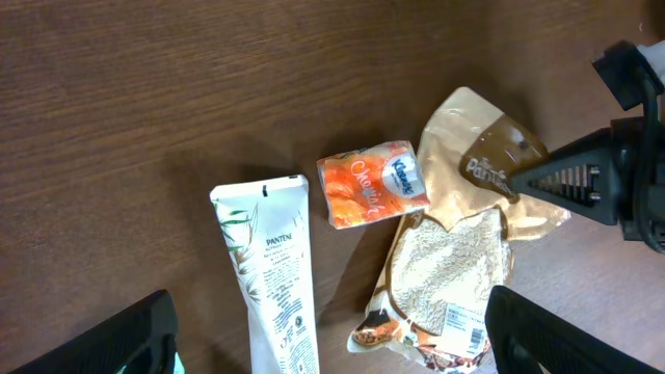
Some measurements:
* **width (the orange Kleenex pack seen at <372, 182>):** 5 cm.
